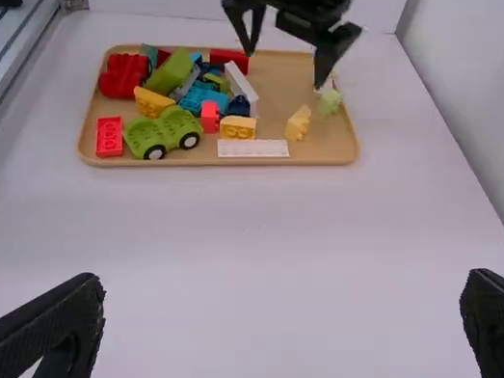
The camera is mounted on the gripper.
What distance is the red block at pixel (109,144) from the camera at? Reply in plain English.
Estimated at 48.0 cm.
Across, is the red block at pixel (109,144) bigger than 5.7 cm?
Nope.
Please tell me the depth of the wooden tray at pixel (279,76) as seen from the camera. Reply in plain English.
64.9 cm or so.
